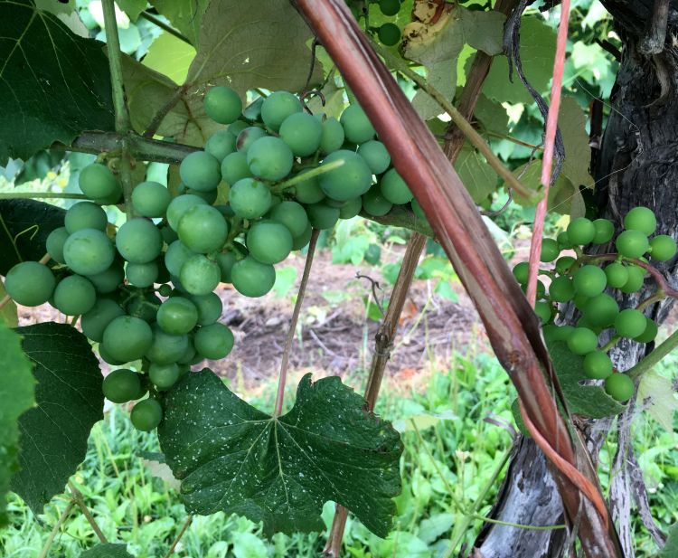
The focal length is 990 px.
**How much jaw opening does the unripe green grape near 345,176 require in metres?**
0.014 meters

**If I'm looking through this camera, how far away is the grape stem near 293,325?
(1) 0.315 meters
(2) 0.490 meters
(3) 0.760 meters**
(1)

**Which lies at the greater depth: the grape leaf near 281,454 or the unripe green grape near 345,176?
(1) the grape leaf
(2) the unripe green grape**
(1)

